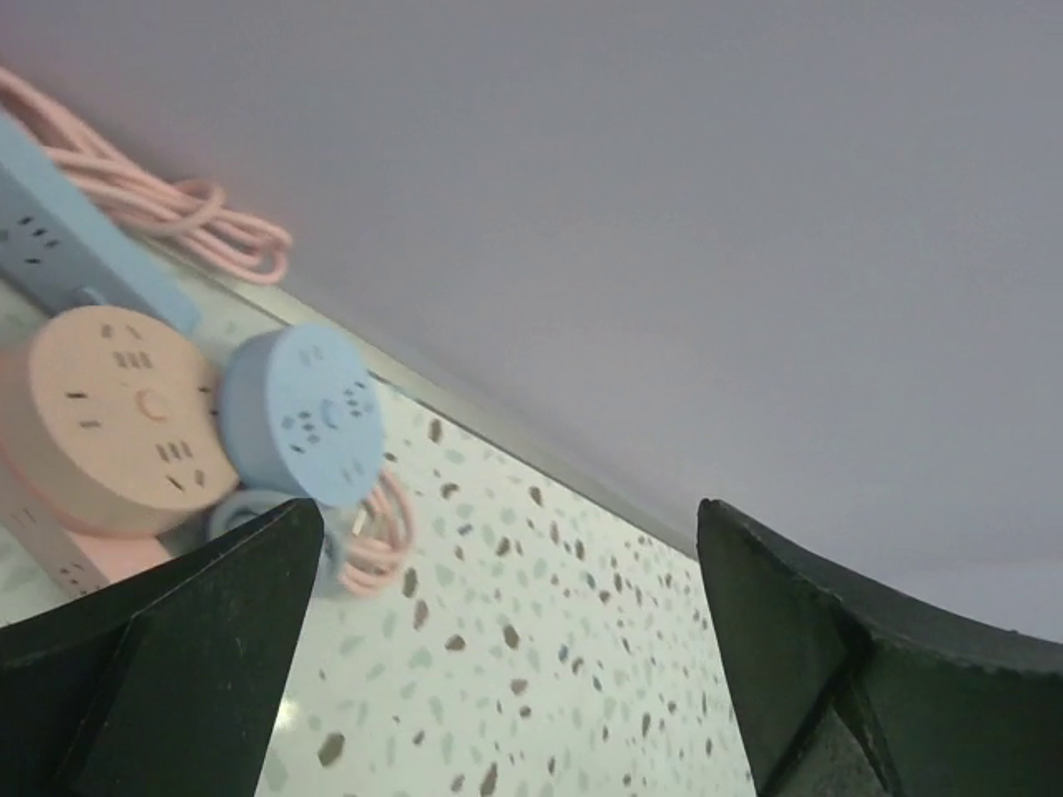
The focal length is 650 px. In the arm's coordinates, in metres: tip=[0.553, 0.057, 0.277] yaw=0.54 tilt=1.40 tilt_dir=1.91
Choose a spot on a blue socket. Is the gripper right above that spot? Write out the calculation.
Blue socket: pixel (303, 417)
Going straight down, the gripper lands at: (86, 615)
Gap right in the picture ≈ 0.042 m
Gap up in the picture ≈ 0.090 m
Picture right, in the arm's axes = (cos(yaw), sin(yaw)) = (cos(0.54), sin(0.54)) = (0.858, 0.514)
Picture up, in the arm's axes = (-sin(yaw), cos(yaw)) = (-0.514, 0.858)
Move = gap right × picture right + gap up × picture up = 0.042 × (0.858, 0.514) + 0.090 × (-0.514, 0.858) = (-0.010, 0.099) m
Goal = tip + move = (0.553, 0.057) + (-0.010, 0.099) = (0.543, 0.156) m
Length of the move = √((-0.010)² + 0.099²) = 0.100 m
Lined up (within 0.02 m)? 0.100 ≥ 0.02, so no
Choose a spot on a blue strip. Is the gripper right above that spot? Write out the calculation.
Blue strip: pixel (83, 249)
Going straight down, the gripper lands at: (86, 615)
Gap right in the picture ≈ -0.059 m
Gap up in the picture ≈ 0.151 m
Picture right, in the arm's axes = (cos(yaw), sin(yaw)) = (cos(0.54), sin(0.54)) = (0.858, 0.514)
Picture up, in the arm's axes = (-sin(yaw), cos(yaw)) = (-0.514, 0.858)
Move = gap right × picture right + gap up × picture up = -0.059 × (0.858, 0.514) + 0.151 × (-0.514, 0.858) = (-0.128, 0.099) m
Goal = tip + move = (0.553, 0.057) + (-0.128, 0.099) = (0.425, 0.156) m
Length of the move = √((-0.128)² + 0.099²) = 0.162 m
Lined up (within 0.02 m)? 0.162 ≥ 0.02, so no
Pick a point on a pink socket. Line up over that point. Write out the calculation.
Pink socket: pixel (117, 417)
Going straight down, the gripper lands at: (86, 615)
Gap right in the picture ≈ -0.030 m (measured in the arm's xy plane; from this camera angle, the point appears right of the landing spot)
Gap up in the picture ≈ 0.070 m
Picture right, in the arm's axes = (cos(yaw), sin(yaw)) = (cos(0.54), sin(0.54)) = (0.858, 0.514)
Picture up, in the arm's axes = (-sin(yaw), cos(yaw)) = (-0.514, 0.858)
Move = gap right × picture right + gap up × picture up = -0.030 × (0.858, 0.514) + 0.070 × (-0.514, 0.858) = (-0.062, 0.045) m
Goal = tip + move = (0.553, 0.057) + (-0.062, 0.045) = (0.491, 0.102) m
Length of the move = √((-0.062)² + 0.045²) = 0.077 m
Lined up before the move (within 0.02 m)? 0.077 ≥ 0.02, so no
